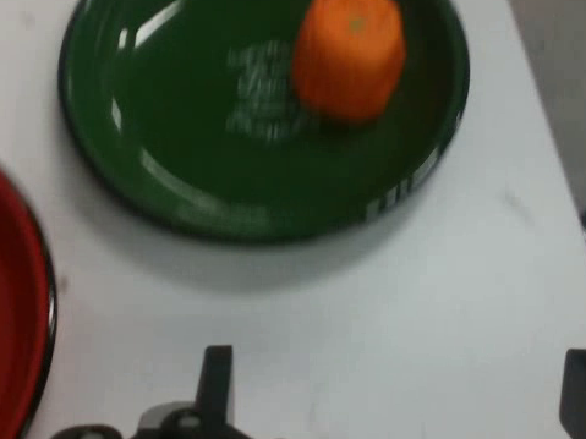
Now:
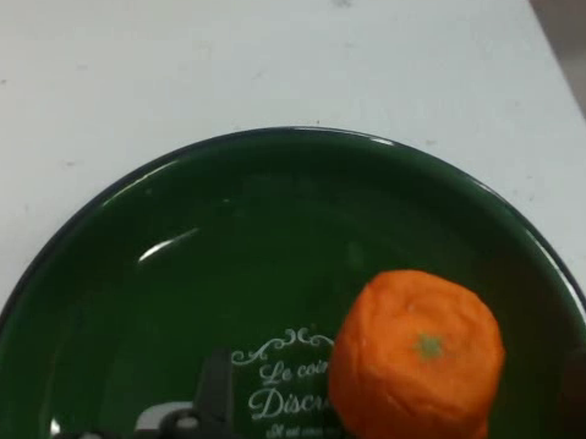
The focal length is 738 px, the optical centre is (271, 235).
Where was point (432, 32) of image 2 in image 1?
out of view
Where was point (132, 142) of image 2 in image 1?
out of view
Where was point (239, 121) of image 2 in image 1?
out of view
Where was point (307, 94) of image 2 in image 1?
out of view
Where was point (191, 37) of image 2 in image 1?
out of view
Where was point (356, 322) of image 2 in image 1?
[312, 15]
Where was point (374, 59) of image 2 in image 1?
out of view
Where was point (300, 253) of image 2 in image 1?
out of view
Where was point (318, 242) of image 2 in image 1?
out of view
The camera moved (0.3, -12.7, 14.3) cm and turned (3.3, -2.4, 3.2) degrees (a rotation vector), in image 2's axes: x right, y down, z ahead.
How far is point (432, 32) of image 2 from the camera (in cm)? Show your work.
In image 1: out of view, so can't triangulate
Depth ≈ 37.0 cm
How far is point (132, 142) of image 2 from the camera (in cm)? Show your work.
In image 1: out of view, so can't triangulate
Depth ≈ 35.2 cm
